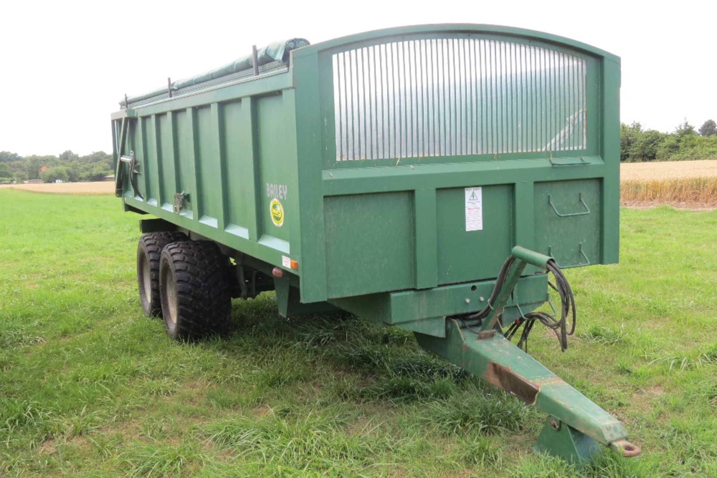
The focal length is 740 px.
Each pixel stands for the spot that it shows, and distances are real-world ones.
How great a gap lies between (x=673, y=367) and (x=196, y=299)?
356 cm

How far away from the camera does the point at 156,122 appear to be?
6547 mm

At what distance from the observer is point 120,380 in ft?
17.1

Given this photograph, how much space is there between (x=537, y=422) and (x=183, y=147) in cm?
344

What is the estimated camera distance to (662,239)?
11.6 m

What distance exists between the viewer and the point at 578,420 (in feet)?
11.1

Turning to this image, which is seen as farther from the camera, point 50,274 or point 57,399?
point 50,274

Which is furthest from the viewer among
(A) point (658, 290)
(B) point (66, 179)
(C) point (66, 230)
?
(B) point (66, 179)

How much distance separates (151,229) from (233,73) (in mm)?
2903

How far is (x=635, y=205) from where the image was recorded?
20.1 metres

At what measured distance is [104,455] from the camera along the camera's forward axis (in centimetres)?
405

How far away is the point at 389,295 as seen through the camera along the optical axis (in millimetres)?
4129

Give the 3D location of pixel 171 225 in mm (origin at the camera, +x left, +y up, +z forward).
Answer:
(1929, 135, 7652)

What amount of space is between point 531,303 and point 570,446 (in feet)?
4.02

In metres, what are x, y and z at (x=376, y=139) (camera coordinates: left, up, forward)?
(-0.10, 0.54, 4.00)

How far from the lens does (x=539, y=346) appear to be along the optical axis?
578 cm

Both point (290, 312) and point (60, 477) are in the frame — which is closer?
point (60, 477)

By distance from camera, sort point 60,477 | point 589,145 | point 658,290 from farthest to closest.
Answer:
1. point 658,290
2. point 589,145
3. point 60,477

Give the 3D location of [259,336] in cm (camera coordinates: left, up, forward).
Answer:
(84, -82, 625)

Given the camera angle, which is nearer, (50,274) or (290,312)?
(290,312)

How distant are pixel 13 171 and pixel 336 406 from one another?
7385 cm

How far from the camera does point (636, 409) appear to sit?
447cm

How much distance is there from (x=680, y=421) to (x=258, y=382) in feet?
8.60
